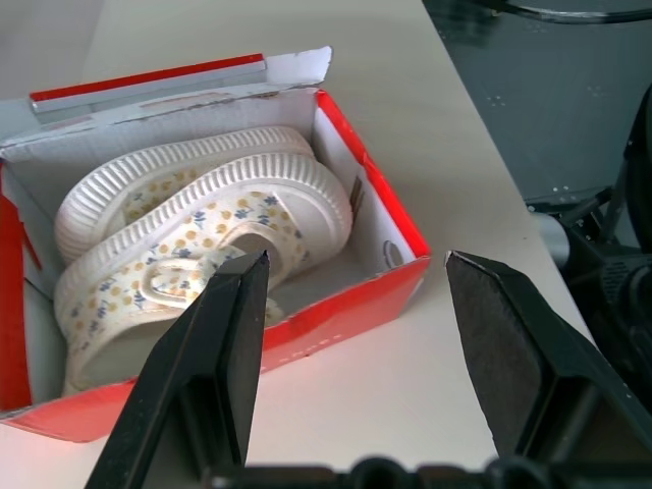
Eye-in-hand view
Need depth of the shoes at pixel <194, 224> from the camera. -> 7.1 inches
Estimate the camera's range to the surface at <123, 323>. -> 6.4 inches
Would you say the surface at <524, 309> sits under 5 inches away from the camera? -> Yes
